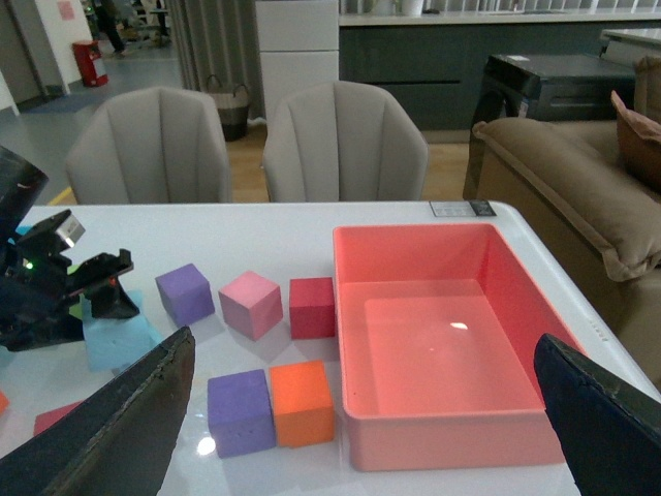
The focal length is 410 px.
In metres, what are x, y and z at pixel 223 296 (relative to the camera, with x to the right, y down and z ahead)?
(-0.148, 0.059, 0.568)

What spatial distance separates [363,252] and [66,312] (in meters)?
0.397

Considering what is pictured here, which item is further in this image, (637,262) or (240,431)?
(637,262)

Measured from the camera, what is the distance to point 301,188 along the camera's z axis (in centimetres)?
116.4

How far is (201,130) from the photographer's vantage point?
1101 millimetres

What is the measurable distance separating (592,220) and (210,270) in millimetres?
933

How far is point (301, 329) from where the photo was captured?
564 millimetres

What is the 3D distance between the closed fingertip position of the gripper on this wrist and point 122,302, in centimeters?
39.4

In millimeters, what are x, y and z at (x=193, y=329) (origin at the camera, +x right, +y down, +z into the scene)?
(-199, 110, 594)

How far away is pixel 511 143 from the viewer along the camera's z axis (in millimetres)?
1492

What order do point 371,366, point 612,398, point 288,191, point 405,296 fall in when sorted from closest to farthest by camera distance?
point 612,398 → point 371,366 → point 405,296 → point 288,191

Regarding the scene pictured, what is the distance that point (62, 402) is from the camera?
1.593 ft

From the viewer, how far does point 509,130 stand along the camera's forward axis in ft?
5.068

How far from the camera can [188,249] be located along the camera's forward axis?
77.4 cm

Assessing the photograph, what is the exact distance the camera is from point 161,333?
0.586 m

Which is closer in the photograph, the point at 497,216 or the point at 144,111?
the point at 497,216

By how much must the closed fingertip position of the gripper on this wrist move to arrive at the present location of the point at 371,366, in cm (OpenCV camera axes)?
(4.4, 12.2, 42.5)

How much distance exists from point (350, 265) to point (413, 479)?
1.073 ft

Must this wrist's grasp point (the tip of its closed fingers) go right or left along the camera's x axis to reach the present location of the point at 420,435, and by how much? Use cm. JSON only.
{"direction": "right", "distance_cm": 7.4}

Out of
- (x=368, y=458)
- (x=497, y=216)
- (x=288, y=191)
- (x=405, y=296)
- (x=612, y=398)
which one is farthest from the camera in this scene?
(x=288, y=191)

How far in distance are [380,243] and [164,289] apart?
321mm

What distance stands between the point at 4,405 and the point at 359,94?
99.1 centimetres

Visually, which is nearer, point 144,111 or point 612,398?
point 612,398

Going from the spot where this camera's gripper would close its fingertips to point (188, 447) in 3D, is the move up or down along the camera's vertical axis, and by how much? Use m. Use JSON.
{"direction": "down", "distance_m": 0.188}

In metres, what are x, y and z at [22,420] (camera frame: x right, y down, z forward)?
(-0.353, 0.191, 0.466)

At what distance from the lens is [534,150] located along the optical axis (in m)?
1.369

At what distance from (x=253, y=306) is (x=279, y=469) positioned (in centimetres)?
20.2
